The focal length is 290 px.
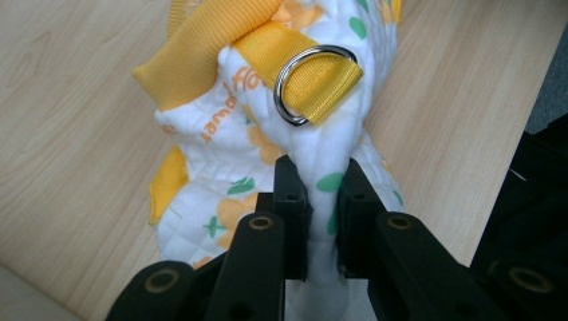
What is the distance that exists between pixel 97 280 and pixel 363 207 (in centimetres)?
23.0

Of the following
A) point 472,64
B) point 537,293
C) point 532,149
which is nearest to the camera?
point 537,293

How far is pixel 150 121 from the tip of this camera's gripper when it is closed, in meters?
0.182

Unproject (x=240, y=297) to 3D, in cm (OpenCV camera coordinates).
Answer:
(-0.7, 2.4, 5.1)

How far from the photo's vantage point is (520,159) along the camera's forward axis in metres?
0.329

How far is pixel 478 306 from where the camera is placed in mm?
47

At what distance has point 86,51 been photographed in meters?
0.255

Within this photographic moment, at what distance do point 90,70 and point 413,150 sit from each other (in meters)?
0.284

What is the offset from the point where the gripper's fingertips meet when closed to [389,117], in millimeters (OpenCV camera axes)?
(78, -42, 129)

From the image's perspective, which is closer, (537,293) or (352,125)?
(537,293)

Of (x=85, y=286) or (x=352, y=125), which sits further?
(x=85, y=286)

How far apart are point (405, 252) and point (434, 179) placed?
0.195 m

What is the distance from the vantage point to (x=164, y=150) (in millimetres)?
237

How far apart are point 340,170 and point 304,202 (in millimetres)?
17

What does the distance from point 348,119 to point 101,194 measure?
22.2 cm

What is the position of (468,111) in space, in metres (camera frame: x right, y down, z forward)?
(0.155, -0.040, 0.241)

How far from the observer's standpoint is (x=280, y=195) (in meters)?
0.081

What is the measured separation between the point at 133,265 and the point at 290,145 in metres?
0.193

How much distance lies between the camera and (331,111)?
8.8 cm

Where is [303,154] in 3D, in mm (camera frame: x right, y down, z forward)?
(6, -2, 91)

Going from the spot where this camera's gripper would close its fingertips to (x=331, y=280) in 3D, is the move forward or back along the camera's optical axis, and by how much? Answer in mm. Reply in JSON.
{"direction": "back", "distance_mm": 24}

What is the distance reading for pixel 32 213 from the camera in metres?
0.229

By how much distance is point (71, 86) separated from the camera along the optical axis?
249mm

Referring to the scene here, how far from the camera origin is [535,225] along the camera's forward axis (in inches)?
10.94

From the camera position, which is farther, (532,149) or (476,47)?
(532,149)

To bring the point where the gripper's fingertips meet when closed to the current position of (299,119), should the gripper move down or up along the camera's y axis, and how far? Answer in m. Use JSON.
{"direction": "up", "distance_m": 0.019}

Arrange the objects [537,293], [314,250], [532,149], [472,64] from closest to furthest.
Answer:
1. [537,293]
2. [314,250]
3. [472,64]
4. [532,149]
